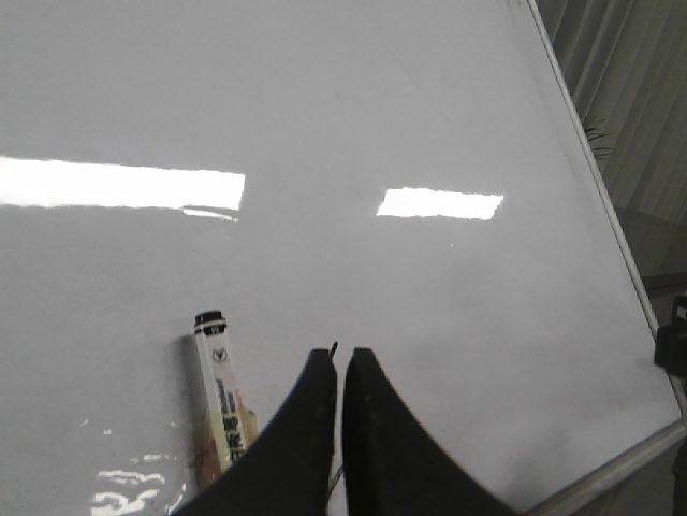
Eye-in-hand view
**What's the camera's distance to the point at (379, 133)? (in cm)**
Approximately 41.8 cm.

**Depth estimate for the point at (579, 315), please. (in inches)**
21.1 in.

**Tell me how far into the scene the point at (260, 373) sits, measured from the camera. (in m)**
Depth: 0.289 m.

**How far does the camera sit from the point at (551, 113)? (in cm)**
About 65.1 cm from the camera.

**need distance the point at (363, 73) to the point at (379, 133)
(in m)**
Around 0.053 m, point to point.

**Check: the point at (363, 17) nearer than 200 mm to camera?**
no

